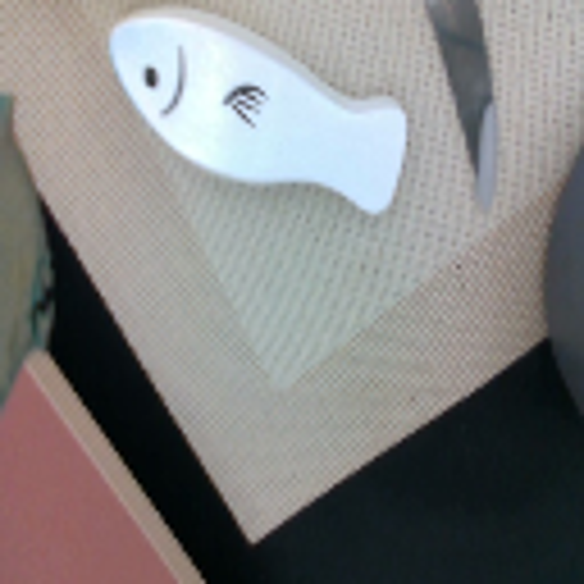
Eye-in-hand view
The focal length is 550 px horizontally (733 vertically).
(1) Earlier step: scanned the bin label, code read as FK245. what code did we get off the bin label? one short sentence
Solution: The bin label code was FK245.
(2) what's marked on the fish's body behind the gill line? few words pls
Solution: a few dark curved fin strokes
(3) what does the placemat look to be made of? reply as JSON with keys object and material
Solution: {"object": "placemat", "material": "woven synthetic or fabric"}
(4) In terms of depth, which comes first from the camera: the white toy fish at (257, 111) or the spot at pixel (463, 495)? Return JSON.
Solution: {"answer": "white toy fish at (257, 111)"}
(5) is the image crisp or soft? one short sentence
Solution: The image is soft and a bit blurry, with little fine detail.
